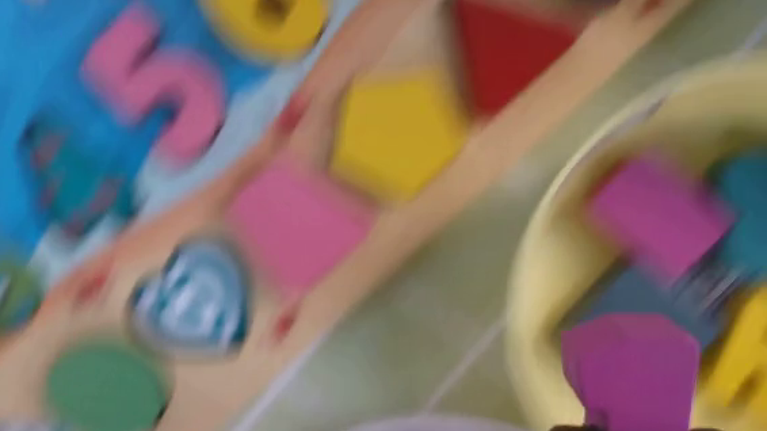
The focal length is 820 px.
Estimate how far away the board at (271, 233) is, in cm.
23.5
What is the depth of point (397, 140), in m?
0.222
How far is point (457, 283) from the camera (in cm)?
24.0
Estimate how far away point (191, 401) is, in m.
0.251
